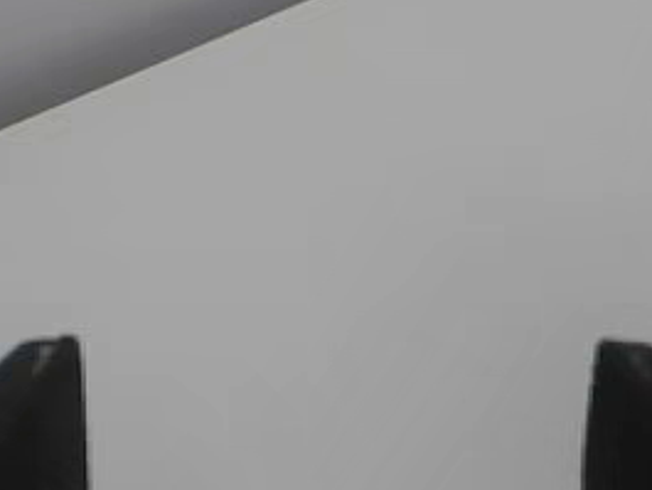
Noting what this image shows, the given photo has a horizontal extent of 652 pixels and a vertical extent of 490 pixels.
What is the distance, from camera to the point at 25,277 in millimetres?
409

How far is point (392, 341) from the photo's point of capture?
1.218ft

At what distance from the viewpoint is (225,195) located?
425 millimetres

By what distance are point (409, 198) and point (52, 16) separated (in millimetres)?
168

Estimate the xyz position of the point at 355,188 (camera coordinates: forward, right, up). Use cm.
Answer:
(41.9, 1.0, 2.0)

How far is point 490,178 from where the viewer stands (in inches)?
16.33

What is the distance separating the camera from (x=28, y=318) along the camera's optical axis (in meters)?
0.40

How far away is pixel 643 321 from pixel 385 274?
0.08m

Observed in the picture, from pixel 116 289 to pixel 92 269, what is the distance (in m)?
0.01

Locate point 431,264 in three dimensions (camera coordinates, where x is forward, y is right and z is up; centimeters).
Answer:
(39.0, 3.4, -0.6)

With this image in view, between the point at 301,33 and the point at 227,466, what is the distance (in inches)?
8.00

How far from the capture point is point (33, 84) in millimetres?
489

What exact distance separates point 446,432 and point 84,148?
0.609 feet

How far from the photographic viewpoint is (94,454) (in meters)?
0.36

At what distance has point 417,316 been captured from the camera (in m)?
0.38

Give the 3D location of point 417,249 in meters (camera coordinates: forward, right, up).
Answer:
(0.395, 0.030, -0.001)

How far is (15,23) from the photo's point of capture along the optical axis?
46.8cm
